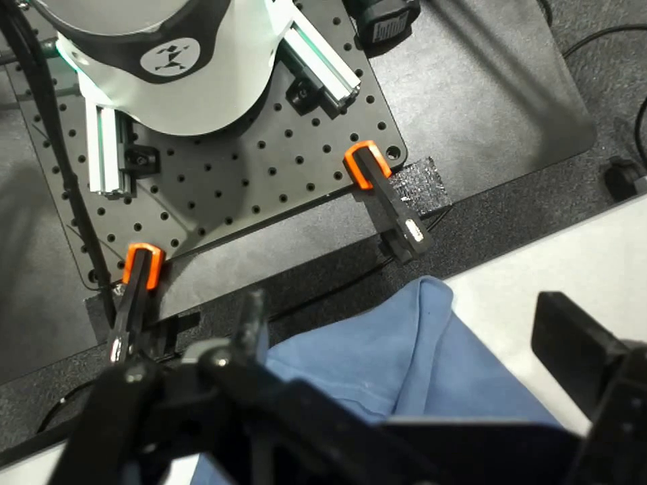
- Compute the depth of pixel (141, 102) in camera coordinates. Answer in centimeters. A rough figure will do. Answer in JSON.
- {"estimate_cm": 35}
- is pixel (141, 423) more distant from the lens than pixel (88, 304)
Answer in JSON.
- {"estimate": false}
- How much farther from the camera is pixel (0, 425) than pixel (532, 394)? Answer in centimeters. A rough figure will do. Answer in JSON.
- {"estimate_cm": 78}
